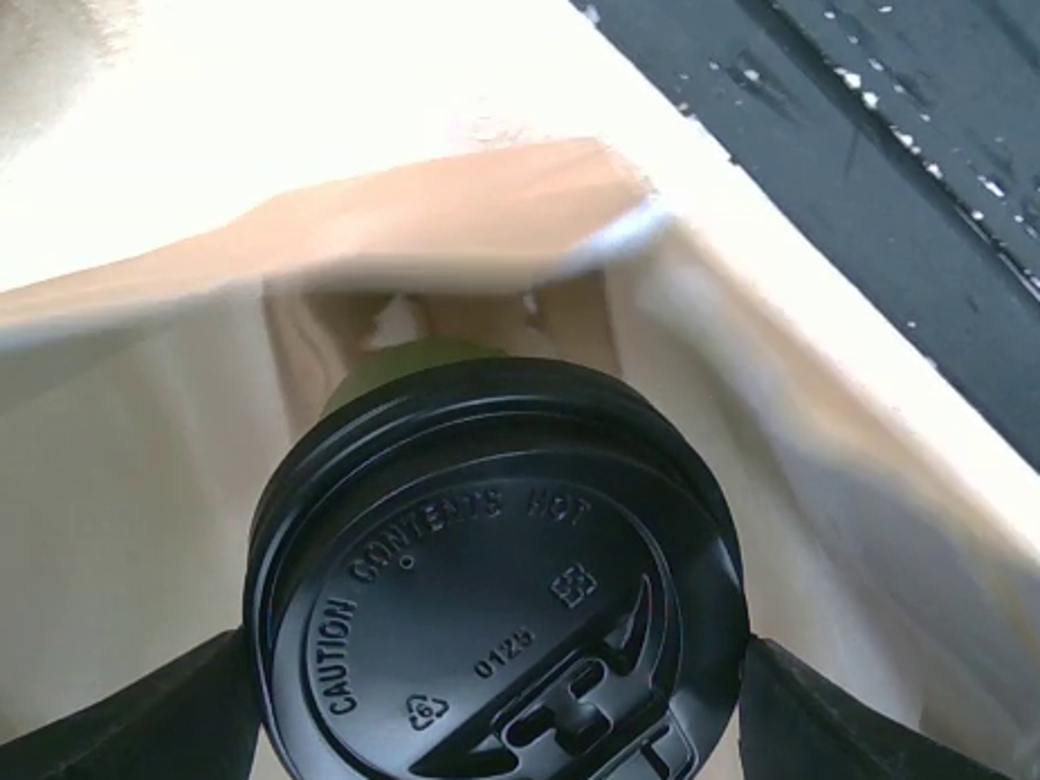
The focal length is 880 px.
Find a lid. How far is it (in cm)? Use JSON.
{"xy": [499, 610], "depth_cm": 14.2}
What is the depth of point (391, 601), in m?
0.137
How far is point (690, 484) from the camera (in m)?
0.147
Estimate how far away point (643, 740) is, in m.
0.146
